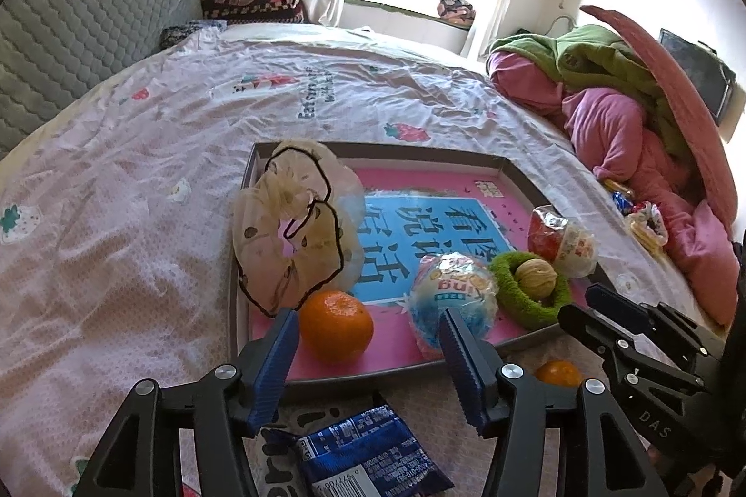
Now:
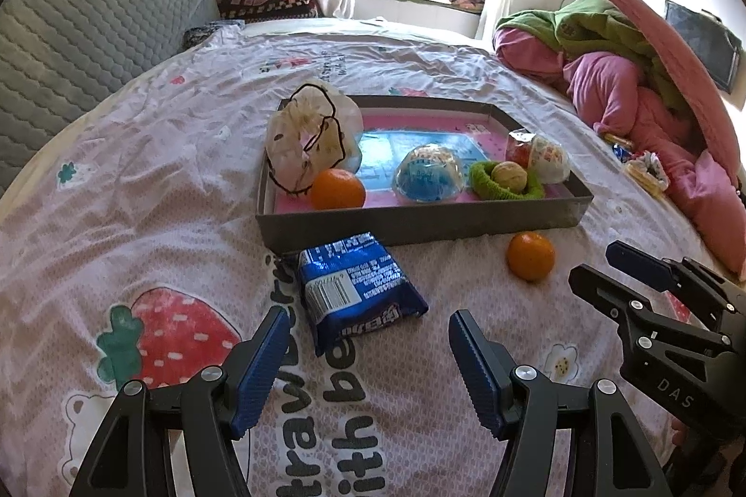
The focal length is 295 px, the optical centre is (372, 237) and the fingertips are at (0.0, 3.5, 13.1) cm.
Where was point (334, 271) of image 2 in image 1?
[347, 467]
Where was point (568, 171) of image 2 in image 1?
[594, 264]
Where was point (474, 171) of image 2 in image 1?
[500, 274]
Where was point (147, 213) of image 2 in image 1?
[92, 309]
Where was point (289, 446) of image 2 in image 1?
out of view
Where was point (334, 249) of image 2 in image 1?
[343, 433]
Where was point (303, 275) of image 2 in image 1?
[307, 472]
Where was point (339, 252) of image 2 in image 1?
[349, 438]
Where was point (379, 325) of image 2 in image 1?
out of view
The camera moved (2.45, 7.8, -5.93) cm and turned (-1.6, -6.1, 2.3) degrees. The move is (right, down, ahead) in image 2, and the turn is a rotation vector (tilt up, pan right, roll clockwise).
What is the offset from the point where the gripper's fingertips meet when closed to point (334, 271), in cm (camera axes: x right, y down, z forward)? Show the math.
Same point in image 1: (347, 467)
Lens distortion: too large to triangulate
Estimated depth ≈ 16.1 cm
Right of the camera = (x − centre x) × depth / focal length = (334 − 372) × 16.1 / 295 = -2.1 cm
Down from the camera = (y − centre y) × depth / focal length = (271 − 237) × 16.1 / 295 = 1.9 cm
From the fingertips = (right, down, depth) − fingertips = (-2.1, 1.9, 16.1) − (0.0, 3.5, 13.1) = (-2.1, -1.6, 3.0) cm
If I closed now, would that point be between the fingertips? no
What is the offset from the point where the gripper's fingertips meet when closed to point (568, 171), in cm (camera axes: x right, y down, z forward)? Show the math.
Same point in image 1: (594, 264)
Lens distortion: too large to triangulate
Estimated depth ≈ 24.9 cm
Right of the camera ≈ 20.2 cm
Down from the camera ≈ -6.8 cm
From the fingertips = (right, down, depth) − fingertips = (20.2, -6.8, 24.9) − (0.0, 3.5, 13.1) = (20.2, -10.3, 11.8) cm
If I closed now, would that point be between the fingertips? no
